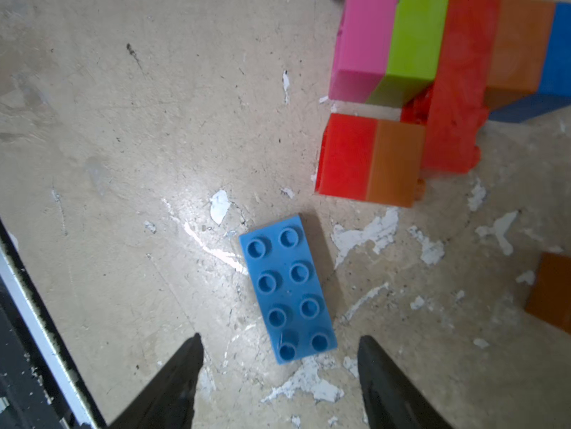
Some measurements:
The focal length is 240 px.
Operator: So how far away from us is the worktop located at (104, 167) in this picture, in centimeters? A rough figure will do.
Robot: 14 cm
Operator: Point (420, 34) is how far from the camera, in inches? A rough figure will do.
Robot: 4 in
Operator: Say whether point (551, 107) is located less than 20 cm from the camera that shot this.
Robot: Yes
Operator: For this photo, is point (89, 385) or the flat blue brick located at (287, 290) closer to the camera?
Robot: The flat blue brick located at (287, 290)
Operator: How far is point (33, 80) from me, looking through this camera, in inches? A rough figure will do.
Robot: 5 in
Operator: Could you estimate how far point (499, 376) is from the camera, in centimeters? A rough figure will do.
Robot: 14 cm
